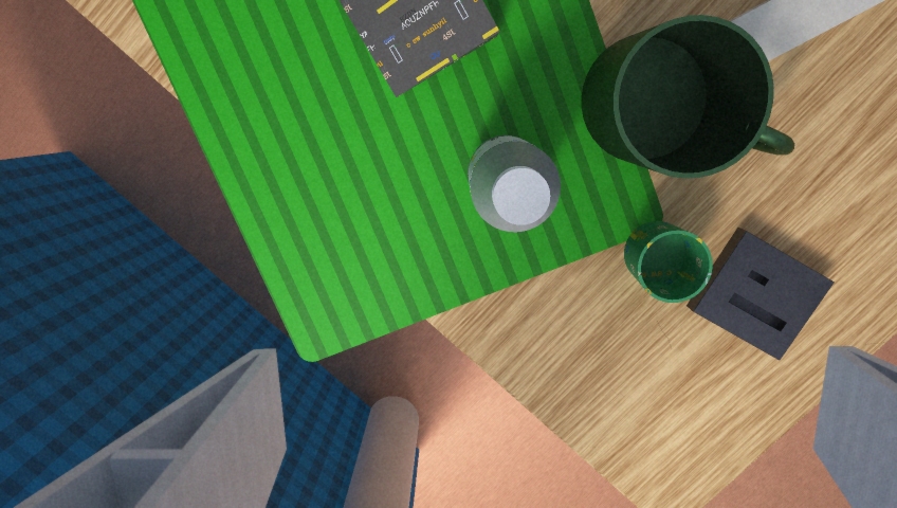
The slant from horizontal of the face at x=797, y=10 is 0°.
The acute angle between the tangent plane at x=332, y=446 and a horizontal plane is 90°.
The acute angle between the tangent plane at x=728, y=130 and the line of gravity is 0°.
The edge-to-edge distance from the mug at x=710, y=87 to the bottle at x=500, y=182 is 4 centimeters.
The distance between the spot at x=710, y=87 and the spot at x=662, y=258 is 12 centimeters.
